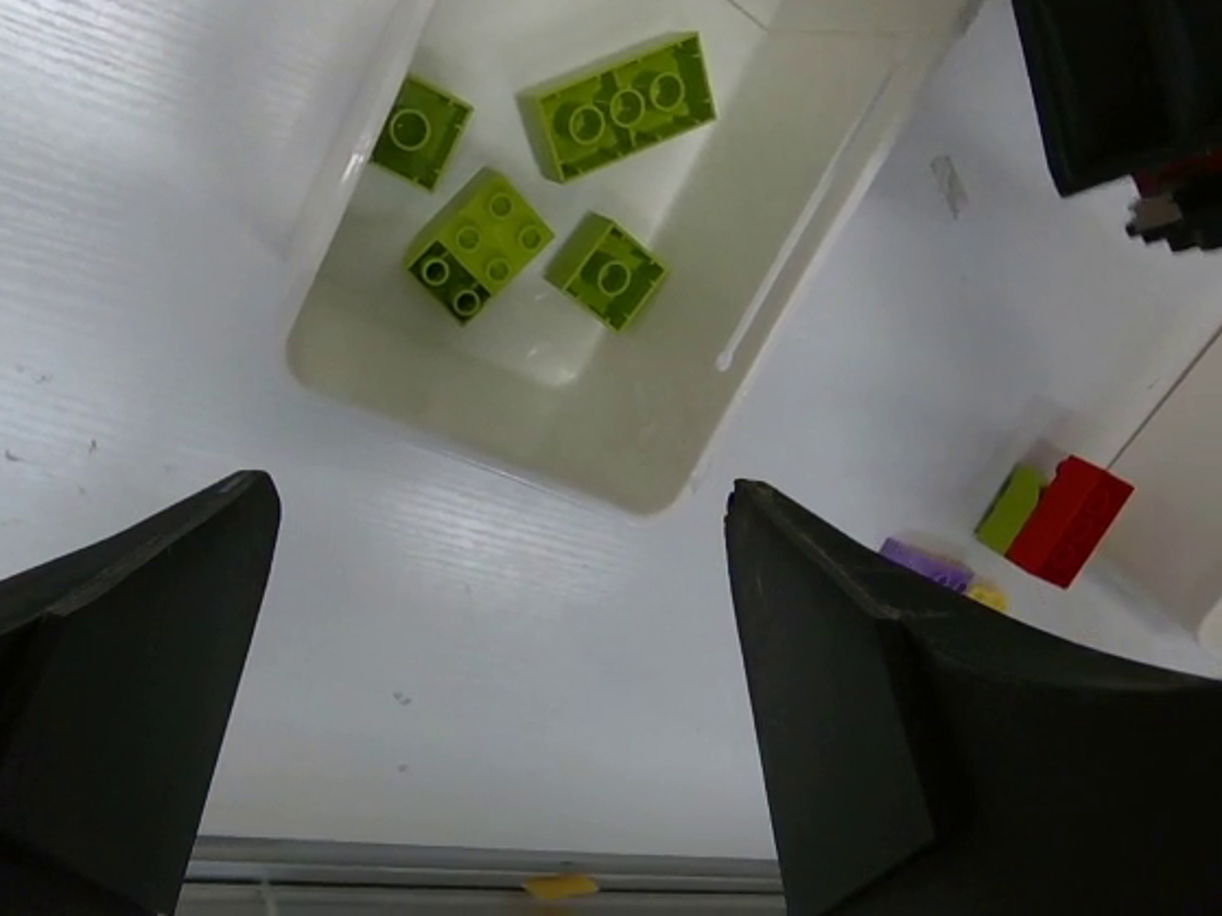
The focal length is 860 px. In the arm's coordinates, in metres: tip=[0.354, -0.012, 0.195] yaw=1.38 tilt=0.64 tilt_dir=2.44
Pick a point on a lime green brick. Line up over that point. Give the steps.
Lime green brick: pixel (639, 97)
Where the gripper would land: (343, 295)
Gap right in the image ≈ 0.103 m
Gap up in the image ≈ 0.068 m
Image right, in the arm's axes = (cos(yaw), sin(yaw)) = (cos(1.38), sin(1.38)) = (0.190, 0.982)
Image up, in the arm's axes = (-sin(yaw), cos(yaw)) = (-0.982, 0.190)
Move = gap right * image right + gap up * image up = 0.103 * (0.190, 0.982) + 0.068 * (-0.982, 0.190) = (-0.047, 0.114) m
Target = tip + move = (0.354, -0.012) + (-0.047, 0.114) = (0.307, 0.102) m
Length of the move = sqrt((-0.047)^2 + 0.114^2) = 0.123 m
Lined up to begin with (within 0.02 m)? 0.123 >= 0.02, so no
